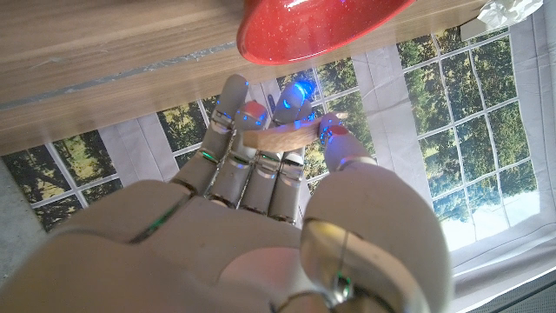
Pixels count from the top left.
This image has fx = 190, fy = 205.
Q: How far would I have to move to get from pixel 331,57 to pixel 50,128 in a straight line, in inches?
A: Around 24.6 in.
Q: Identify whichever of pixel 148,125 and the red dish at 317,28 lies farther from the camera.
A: Pixel 148,125.
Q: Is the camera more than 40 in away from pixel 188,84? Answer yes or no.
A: No.
